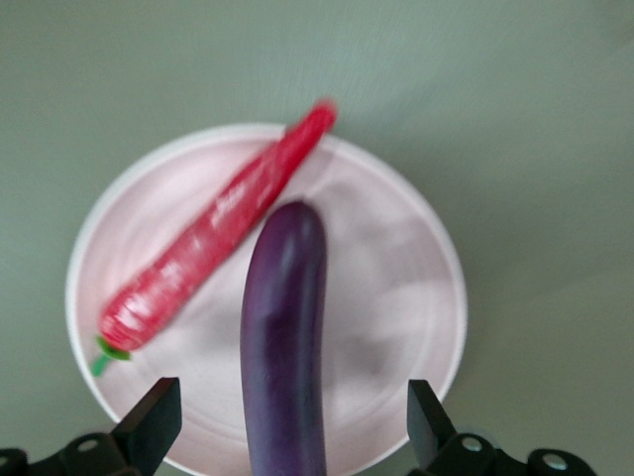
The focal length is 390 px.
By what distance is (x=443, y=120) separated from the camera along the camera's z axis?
0.621ft

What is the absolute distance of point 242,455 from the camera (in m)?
0.223

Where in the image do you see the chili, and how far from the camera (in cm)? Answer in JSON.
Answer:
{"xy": [213, 238], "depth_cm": 17.9}

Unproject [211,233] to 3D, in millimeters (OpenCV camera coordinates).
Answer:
(-51, -4, 179)

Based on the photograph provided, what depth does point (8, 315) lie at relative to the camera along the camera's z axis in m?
0.217

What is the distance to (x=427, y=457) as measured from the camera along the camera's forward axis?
0.392 ft

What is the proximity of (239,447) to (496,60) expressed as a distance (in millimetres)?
249

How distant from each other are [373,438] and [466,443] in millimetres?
123

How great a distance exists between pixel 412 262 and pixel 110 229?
15.0 cm

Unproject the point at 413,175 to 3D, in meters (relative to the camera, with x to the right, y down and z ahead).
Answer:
(0.048, -0.034, 0.196)

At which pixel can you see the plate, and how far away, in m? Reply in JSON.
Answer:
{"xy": [397, 258], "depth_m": 0.196}

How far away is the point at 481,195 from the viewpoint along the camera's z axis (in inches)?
7.82

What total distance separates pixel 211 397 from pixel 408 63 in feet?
0.687

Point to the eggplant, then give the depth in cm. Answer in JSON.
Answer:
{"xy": [286, 347], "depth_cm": 16.9}

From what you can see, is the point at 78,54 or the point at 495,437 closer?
the point at 78,54

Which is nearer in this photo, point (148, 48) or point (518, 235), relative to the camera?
point (148, 48)

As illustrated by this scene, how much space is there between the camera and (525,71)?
0.601 ft

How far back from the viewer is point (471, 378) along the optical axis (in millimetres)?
225

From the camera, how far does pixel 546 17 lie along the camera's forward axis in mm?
177
